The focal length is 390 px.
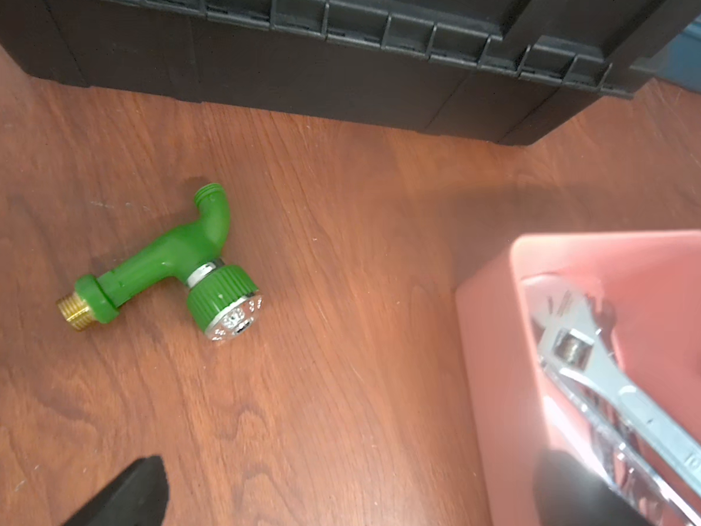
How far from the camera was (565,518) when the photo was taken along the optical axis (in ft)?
0.277

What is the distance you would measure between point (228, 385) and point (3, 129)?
0.681 feet

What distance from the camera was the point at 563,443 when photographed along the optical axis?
0.937 ft

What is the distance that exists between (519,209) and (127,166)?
298 mm

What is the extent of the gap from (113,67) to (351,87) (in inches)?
5.91

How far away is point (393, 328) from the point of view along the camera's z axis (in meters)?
0.279

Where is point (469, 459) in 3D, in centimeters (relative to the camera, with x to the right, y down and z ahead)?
(8.0, 12.2, 27.1)

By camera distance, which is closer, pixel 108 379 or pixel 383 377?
pixel 108 379

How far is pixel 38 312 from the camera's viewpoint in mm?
232

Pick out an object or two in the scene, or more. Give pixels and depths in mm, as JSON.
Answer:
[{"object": "large adjustable wrench", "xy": [654, 416], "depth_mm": 243}, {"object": "green tap", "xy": [164, 261], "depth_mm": 229}]

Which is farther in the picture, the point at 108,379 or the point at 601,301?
the point at 601,301

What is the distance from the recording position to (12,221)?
0.782ft

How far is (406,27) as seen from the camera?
0.670 feet

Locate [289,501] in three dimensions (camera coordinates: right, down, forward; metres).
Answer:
(-0.036, 0.130, 0.242)

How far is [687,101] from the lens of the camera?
16.55 inches

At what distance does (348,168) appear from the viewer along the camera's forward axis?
0.978ft

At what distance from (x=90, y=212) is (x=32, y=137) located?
0.198ft

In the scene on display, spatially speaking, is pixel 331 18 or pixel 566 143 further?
pixel 566 143
